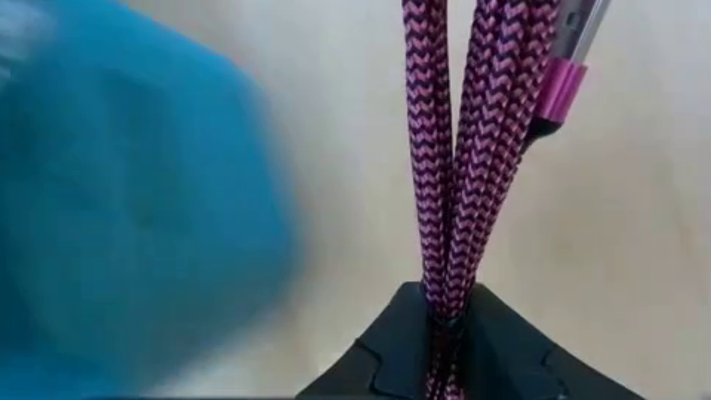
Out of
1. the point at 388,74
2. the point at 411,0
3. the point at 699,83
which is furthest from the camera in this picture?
the point at 388,74

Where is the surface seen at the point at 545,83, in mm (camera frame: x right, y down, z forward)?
(34, -20, 83)

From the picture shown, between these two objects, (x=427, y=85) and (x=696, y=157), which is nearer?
(x=427, y=85)

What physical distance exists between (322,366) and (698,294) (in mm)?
183

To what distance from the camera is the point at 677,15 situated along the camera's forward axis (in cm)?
17.3

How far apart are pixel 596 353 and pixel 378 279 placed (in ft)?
0.35

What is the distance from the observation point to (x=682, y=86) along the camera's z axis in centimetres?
17.3

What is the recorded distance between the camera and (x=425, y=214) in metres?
0.09

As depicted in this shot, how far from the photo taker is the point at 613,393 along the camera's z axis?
5.7 cm

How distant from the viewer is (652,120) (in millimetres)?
179

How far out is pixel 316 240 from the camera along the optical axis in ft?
0.85

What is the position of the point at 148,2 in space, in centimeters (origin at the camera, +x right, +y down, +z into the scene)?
(-12.7, -12.2, 31.2)

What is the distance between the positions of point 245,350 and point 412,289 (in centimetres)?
21.6

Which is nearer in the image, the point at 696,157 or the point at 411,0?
the point at 411,0

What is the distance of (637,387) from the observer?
18.4 centimetres

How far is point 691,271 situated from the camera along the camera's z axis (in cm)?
17.3

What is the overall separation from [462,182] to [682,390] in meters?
0.17

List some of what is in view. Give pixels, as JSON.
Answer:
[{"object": "pink braided USB cable", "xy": [486, 114]}]
